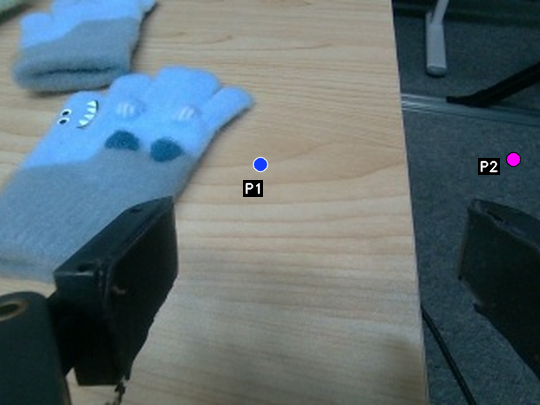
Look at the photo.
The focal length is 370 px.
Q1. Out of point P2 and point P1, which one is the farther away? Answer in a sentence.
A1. Out of point P2 and point P1, the one further from the camera is point P2.

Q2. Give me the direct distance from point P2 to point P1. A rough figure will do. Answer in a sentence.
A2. Going straight from point P2 to point P1 covers 1159 mm.

